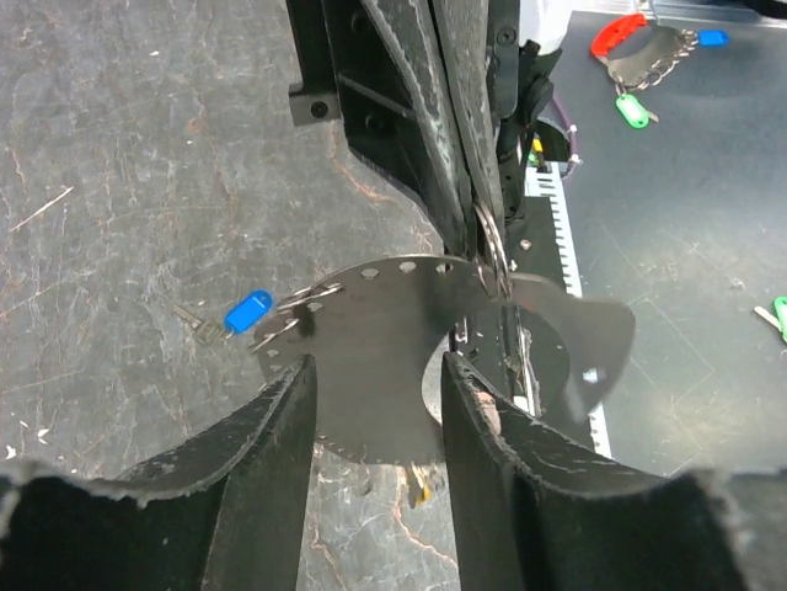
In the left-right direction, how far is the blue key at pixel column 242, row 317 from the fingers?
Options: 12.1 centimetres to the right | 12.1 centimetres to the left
12.1 centimetres to the left
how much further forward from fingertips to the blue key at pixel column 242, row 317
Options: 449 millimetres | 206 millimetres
206 millimetres
